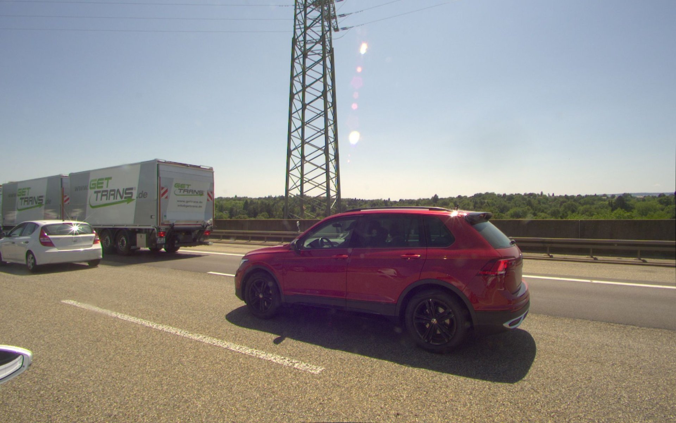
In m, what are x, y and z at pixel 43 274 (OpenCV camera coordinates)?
(-8.03, 1.49, 9.41)

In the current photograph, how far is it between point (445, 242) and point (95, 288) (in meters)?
7.59

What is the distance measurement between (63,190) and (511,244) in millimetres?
20461

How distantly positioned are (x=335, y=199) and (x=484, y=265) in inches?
1827

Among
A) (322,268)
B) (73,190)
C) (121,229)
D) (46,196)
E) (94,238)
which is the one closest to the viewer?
(322,268)

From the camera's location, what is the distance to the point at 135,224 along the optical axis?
13830 millimetres

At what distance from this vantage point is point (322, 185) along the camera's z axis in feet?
174

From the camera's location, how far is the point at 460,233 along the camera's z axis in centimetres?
396

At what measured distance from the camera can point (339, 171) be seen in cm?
5223

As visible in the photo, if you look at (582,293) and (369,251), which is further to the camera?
(582,293)

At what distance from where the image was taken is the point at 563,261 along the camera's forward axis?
40.0 feet

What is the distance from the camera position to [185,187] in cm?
1379

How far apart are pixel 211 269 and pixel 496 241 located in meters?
8.69

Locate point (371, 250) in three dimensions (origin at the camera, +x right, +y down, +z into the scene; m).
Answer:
(0.42, 0.39, 4.33)

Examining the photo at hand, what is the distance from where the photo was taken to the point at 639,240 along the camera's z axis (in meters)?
12.4

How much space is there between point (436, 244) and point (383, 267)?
0.66 m

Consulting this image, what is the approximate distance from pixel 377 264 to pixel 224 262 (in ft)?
30.1

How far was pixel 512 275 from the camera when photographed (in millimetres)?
3722

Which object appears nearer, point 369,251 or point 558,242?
point 369,251

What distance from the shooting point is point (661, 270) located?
10317mm

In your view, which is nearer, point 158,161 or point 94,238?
point 94,238

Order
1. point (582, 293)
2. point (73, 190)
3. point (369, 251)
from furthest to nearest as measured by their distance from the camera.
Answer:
point (73, 190), point (582, 293), point (369, 251)

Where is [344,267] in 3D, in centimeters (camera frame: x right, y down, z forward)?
(8, 61, 447)
